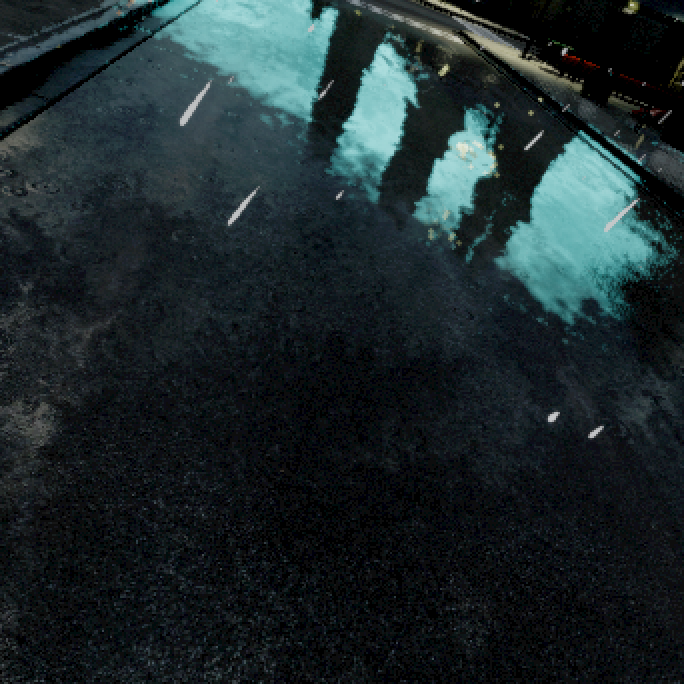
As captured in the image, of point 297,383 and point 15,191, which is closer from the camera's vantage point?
point 297,383

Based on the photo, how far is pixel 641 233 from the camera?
10638mm

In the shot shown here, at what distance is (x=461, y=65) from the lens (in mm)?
22278

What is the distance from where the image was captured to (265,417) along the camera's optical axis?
3934mm

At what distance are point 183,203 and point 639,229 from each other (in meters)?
8.24

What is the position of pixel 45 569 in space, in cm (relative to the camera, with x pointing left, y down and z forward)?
(123, 93, 275)

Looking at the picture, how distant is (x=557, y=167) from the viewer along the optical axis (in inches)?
508

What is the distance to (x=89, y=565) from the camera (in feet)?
9.27

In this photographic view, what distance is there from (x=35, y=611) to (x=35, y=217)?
330 cm

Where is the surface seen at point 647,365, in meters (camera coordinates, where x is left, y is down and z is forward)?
(-3.04, 0.21, 6.34)

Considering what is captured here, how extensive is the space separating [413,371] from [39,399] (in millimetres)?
2576

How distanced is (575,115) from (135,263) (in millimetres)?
17367

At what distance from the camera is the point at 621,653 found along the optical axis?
336 cm

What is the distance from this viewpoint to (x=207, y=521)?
3.20 metres

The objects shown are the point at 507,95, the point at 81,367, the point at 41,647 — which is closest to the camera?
the point at 41,647

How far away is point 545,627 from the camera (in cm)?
333

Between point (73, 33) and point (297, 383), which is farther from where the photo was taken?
point (73, 33)

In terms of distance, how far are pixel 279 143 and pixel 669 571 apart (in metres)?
6.60

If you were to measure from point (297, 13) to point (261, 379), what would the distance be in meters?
18.7

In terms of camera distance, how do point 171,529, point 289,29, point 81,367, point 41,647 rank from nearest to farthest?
point 41,647
point 171,529
point 81,367
point 289,29

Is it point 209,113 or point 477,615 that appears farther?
point 209,113

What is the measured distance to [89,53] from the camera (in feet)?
28.4

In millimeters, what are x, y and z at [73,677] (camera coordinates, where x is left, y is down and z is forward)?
(987, 1221, 2461)
